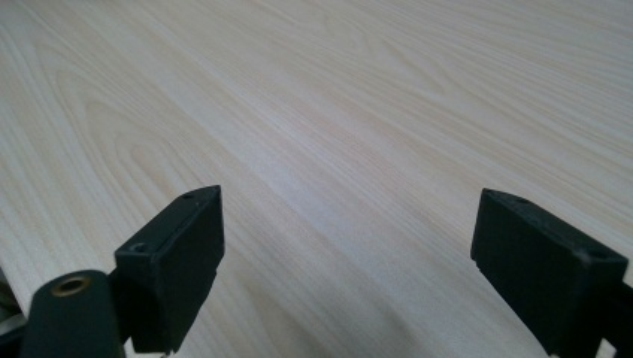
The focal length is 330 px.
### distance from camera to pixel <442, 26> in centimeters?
Roughly 26.5 centimetres from the viewpoint.

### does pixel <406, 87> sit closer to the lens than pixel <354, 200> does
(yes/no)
No

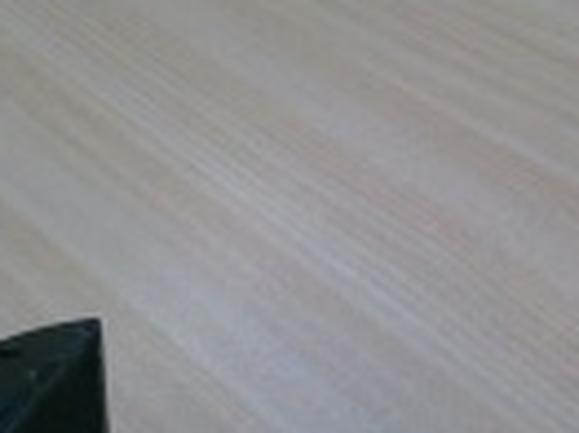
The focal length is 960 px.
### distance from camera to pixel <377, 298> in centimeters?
Roughly 17.6 centimetres from the viewpoint.

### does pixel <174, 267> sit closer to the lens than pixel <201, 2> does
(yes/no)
Yes

